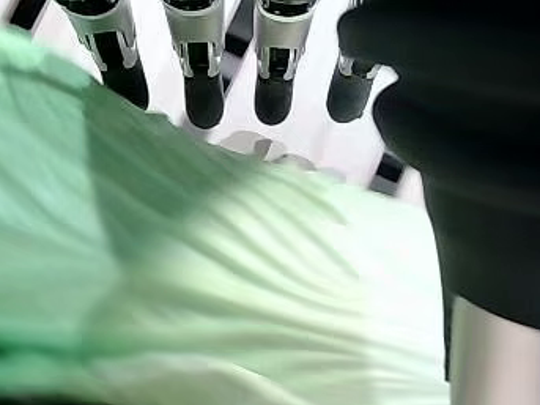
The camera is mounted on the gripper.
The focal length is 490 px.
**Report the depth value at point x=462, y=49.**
Approx. 5.3 cm

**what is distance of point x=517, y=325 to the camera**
Approx. 6.5 cm

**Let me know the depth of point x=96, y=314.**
Approx. 11.7 cm

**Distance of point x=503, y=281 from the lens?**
Approx. 6.3 cm

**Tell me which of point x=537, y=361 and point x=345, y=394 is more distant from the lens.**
Point x=345, y=394

